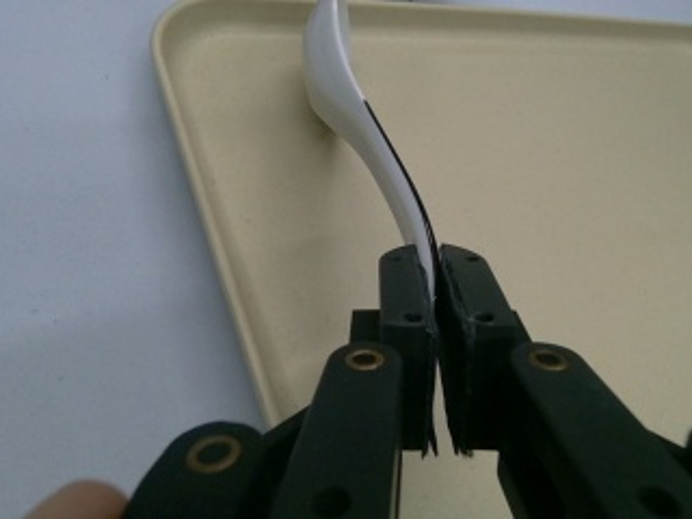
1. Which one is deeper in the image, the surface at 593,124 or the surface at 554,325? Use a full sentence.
Comparing how far the surface at 554,325 and the surface at 593,124 are from the camera, the farther is the surface at 593,124.
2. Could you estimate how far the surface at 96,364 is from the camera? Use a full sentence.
The distance from the camera to the surface at 96,364 is 11.2 cm.
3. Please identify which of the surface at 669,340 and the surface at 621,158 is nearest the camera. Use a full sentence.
Checking the surface at 669,340 against the surface at 621,158, the one with less depth is the surface at 669,340.
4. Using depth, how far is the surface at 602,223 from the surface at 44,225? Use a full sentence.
The surface at 602,223 and the surface at 44,225 are 19.6 cm apart.
